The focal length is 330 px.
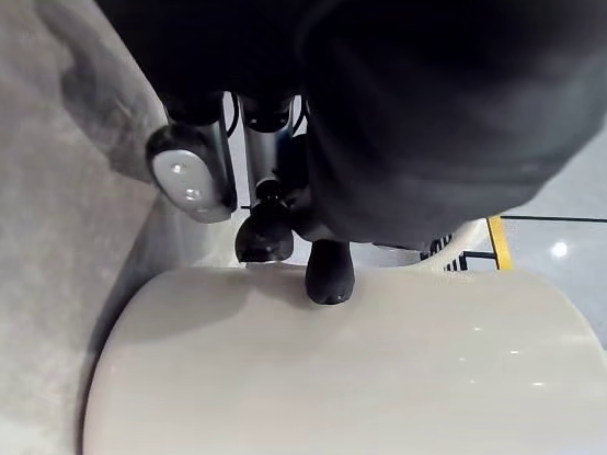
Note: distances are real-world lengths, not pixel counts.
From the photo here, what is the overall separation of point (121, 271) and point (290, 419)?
0.06m

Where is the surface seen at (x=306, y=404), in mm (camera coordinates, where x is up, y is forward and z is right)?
(-40, 74, 1)

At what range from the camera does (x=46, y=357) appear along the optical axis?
0.07 metres

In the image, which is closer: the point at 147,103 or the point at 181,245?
the point at 147,103

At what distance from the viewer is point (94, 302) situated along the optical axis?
0.258 ft

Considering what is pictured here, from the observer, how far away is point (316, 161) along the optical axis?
66 millimetres

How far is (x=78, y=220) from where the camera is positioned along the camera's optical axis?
2.79 inches

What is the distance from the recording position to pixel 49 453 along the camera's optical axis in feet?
0.22

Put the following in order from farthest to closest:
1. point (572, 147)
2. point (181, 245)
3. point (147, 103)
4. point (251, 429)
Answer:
point (181, 245) > point (147, 103) > point (251, 429) > point (572, 147)

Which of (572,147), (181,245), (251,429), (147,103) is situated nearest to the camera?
(572,147)

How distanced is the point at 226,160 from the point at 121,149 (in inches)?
1.05

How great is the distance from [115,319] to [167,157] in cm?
4.7

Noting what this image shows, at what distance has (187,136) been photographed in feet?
0.28

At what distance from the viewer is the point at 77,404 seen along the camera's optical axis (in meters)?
0.07

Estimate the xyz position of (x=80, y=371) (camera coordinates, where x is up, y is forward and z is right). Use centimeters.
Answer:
(-3.2, 7.6, -5.0)

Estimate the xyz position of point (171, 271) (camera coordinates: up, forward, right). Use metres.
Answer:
(-0.015, 0.113, -0.044)

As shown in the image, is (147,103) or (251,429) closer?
(251,429)

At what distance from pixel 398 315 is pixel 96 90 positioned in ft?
0.31

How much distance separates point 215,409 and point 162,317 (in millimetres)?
33

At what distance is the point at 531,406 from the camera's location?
78mm

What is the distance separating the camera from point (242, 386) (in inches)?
3.19

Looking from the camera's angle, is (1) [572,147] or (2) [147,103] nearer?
(1) [572,147]
